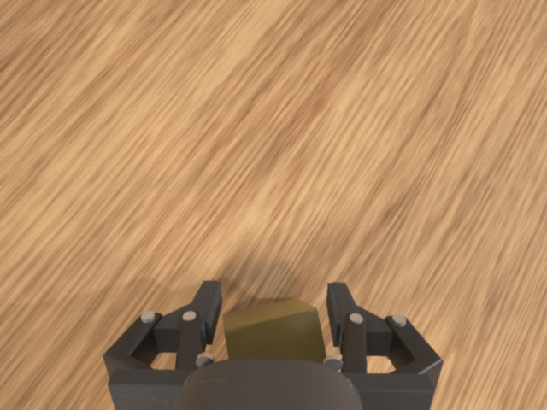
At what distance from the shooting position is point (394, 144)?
0.605 feet

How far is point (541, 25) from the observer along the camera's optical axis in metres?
0.215

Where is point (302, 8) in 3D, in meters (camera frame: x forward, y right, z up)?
(0.189, 0.017, 0.110)

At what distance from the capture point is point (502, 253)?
0.607 feet

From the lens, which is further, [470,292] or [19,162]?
[470,292]

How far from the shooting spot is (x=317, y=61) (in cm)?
18.5

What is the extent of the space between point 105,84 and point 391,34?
0.159 metres

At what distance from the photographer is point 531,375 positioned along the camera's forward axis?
0.177 m

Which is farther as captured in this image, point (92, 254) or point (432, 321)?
point (432, 321)

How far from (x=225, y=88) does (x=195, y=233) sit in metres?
0.076

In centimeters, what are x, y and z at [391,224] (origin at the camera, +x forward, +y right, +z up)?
(17.7, 6.2, -1.0)

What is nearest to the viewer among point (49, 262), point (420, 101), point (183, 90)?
point (49, 262)

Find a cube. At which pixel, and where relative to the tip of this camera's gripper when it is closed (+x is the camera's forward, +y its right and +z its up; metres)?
(275,331), offset (-0.022, 0.001, -0.009)

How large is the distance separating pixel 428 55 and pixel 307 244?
13.4 cm

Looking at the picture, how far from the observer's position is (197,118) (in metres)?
0.169

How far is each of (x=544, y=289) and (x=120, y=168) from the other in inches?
9.12

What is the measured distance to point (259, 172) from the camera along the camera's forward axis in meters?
0.170

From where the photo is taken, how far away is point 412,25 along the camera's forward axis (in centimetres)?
19.9
